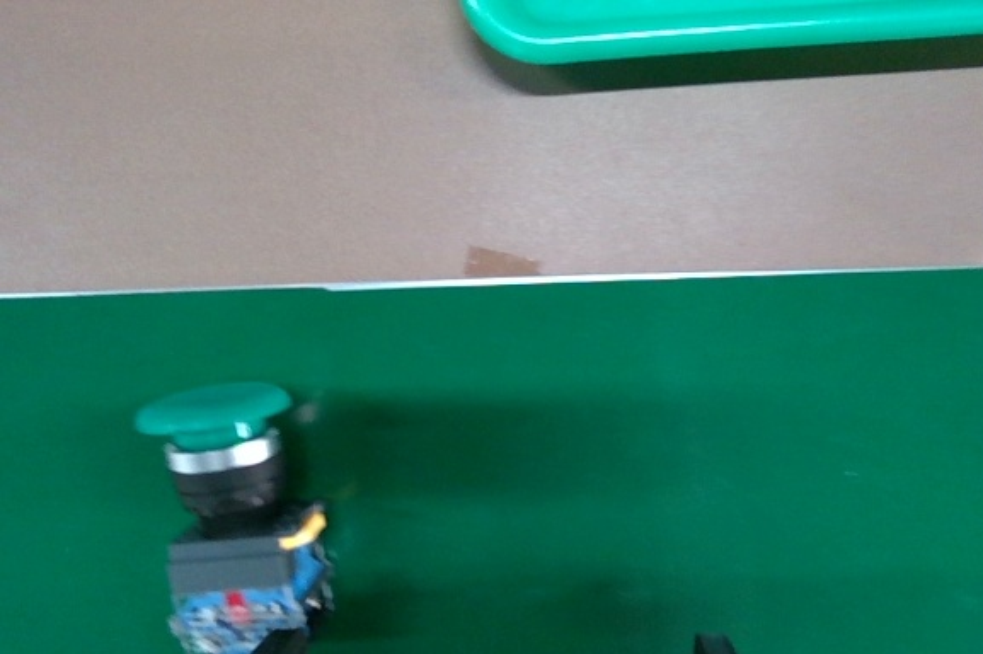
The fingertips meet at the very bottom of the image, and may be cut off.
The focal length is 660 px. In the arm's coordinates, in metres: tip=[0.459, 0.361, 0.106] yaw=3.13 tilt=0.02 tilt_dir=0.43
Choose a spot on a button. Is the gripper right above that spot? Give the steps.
Button: at (232, 520)
Where the gripper would land: (516, 587)
Gap right in the image ≈ -0.074 m
Gap up in the image ≈ 0.030 m
Image right, in the arm's axes = (cos(yaw), sin(yaw)) = (cos(3.13), sin(3.13)) = (-1.000, 0.012)
Image up, in the arm's axes = (-sin(yaw), cos(yaw)) = (-0.012, -1.000)
Move = gap right × image right + gap up × image up = -0.074 × (-1.000, 0.012) + 0.030 × (-0.012, -1.000) = (0.074, -0.031) m
Goal = tip + move = (0.459, 0.361) + (0.074, -0.031) = (0.533, 0.330) m
Distance to move = √(0.074² + (-0.031)²) = 0.080 m
Lined up (within 0.02 m)? 0.080 ≥ 0.02, so no
